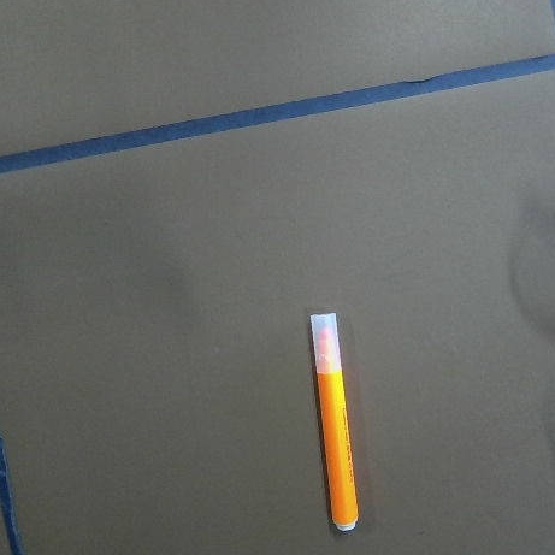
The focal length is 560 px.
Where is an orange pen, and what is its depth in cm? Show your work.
Pixel: (343, 507)
Opposite edges: (323, 315), (346, 530)
Size in pixels = sqrt((346 - 323)^2 + (530 - 315)^2) = 216 px
Actual size: about 13.3 cm
Distance from the camera = focal length * actual size / size in pixels = 560 * 13.3 / 216 = 34.5 cm
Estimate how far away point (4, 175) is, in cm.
33.6
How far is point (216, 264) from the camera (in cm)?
34.6
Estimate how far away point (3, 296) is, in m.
0.336
